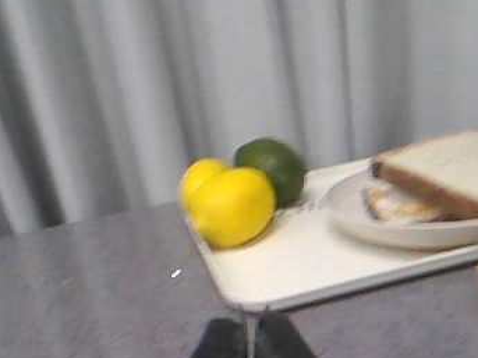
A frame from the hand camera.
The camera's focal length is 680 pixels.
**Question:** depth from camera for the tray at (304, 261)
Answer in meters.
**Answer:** approximately 0.524 m

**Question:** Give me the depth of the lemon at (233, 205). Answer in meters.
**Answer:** approximately 0.550 m

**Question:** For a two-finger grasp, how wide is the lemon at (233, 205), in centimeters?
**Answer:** approximately 7.5 cm

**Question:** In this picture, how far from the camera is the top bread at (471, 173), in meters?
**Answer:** approximately 0.500 m

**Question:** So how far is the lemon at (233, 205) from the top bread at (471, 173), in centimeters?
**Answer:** approximately 18.3 cm

